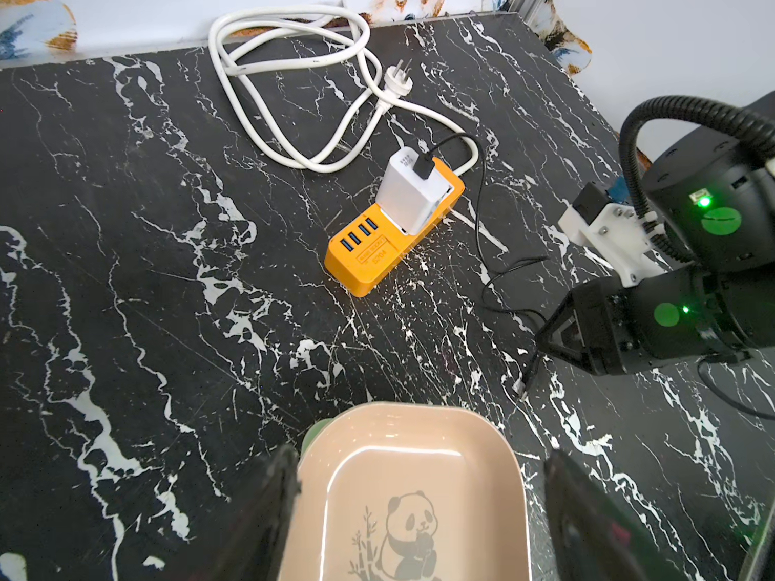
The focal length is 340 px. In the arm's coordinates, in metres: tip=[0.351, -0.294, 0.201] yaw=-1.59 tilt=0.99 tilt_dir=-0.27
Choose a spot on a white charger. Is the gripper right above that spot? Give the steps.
White charger: at (408, 198)
Going straight down, the gripper lands at: (345, 466)
Error right in the image: about 0.030 m
Error up in the image: about 0.183 m
Image right, in the arm's axes = (cos(yaw), sin(yaw)) = (cos(-1.59), sin(-1.59)) = (-0.019, -1.000)
Image up, in the arm's axes = (-sin(yaw), cos(yaw)) = (1.000, -0.019)
Move = error right * image right + error up * image up = 0.030 * (-0.019, -1.000) + 0.183 * (1.000, -0.019) = (0.182, -0.033) m
Goal = tip + move = (0.351, -0.294) + (0.182, -0.033) = (0.533, -0.327) m
Length of the move = sqrt(0.182^2 + (-0.033)^2) = 0.185 m
Lined up (within 0.02 m)? 0.185 >= 0.02, so no
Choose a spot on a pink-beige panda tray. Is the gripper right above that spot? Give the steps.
Pink-beige panda tray: at (408, 480)
Going straight down, the gripper lands at: (345, 466)
Error right in the image: about 0.044 m
Error up in the image: about -0.008 m
Image right, in the arm's axes = (cos(yaw), sin(yaw)) = (cos(-1.59), sin(-1.59)) = (-0.019, -1.000)
Image up, in the arm's axes = (-sin(yaw), cos(yaw)) = (1.000, -0.019)
Move = error right * image right + error up * image up = 0.044 * (-0.019, -1.000) + (-0.008) * (1.000, -0.019) = (-0.009, -0.044) m
Goal = tip + move = (0.351, -0.294) + (-0.009, -0.044) = (0.342, -0.338) m
Length of the move = sqrt((-0.009)^2 + (-0.044)^2) = 0.045 m
Lined up (within 0.02 m)? 0.045 >= 0.02, so no
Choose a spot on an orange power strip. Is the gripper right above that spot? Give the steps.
Orange power strip: at (382, 252)
Going straight down, the gripper lands at: (345, 466)
Error right in the image: about 0.019 m
Error up in the image: about 0.152 m
Image right, in the arm's axes = (cos(yaw), sin(yaw)) = (cos(-1.59), sin(-1.59)) = (-0.019, -1.000)
Image up, in the arm's axes = (-sin(yaw), cos(yaw)) = (1.000, -0.019)
Move = error right * image right + error up * image up = 0.019 * (-0.019, -1.000) + 0.152 * (1.000, -0.019) = (0.152, -0.022) m
Goal = tip + move = (0.351, -0.294) + (0.152, -0.022) = (0.503, -0.316) m
Length of the move = sqrt(0.152^2 + (-0.022)^2) = 0.154 m
Lined up (within 0.02 m)? 0.154 >= 0.02, so no
